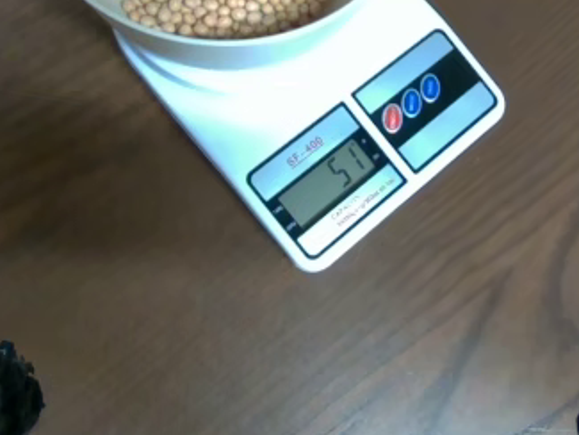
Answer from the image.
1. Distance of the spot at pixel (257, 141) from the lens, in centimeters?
It's 29.6 centimeters away.
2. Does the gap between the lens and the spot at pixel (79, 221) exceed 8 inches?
yes
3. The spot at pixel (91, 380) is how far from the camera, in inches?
The spot at pixel (91, 380) sits about 11.2 inches away.
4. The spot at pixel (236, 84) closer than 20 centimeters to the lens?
no
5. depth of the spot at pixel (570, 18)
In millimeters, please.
Around 346 millimeters.
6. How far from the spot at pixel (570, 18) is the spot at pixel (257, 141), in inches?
Around 8.5 inches.
